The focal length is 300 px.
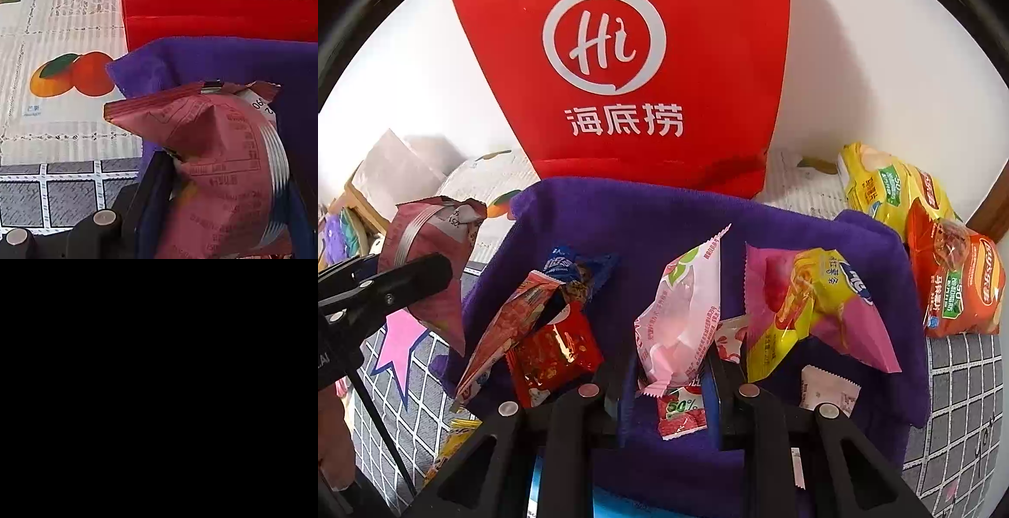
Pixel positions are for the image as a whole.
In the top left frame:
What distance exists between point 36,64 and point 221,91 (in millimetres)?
217

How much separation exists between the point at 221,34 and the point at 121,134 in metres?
0.117

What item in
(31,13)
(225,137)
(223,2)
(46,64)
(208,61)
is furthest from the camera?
(31,13)

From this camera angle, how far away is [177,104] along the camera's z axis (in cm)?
10.3

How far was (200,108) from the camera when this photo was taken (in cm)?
10.0

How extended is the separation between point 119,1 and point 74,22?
5.6cm

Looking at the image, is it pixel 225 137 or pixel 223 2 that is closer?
pixel 225 137

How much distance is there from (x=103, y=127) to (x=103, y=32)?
0.105 meters

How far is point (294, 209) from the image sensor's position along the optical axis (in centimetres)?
8.4

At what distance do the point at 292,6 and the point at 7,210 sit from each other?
27.8 cm

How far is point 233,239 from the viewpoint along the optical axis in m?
0.091

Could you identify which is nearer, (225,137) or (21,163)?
(225,137)

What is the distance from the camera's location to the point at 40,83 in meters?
0.259

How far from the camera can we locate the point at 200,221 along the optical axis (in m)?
0.094

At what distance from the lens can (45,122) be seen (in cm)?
24.2

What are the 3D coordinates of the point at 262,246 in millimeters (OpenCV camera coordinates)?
(34, 42, 97)

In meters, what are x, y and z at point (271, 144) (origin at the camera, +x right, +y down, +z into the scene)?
(0.036, 0.005, 0.092)

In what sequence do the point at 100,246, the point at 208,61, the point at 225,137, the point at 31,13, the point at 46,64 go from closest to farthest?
the point at 100,246, the point at 225,137, the point at 208,61, the point at 46,64, the point at 31,13

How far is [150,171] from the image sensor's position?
0.328ft

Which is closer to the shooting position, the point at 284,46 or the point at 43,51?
the point at 284,46

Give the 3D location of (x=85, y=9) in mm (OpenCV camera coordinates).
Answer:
(-83, -122, 300)

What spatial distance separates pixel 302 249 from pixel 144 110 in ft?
0.217

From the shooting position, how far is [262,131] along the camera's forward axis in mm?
93
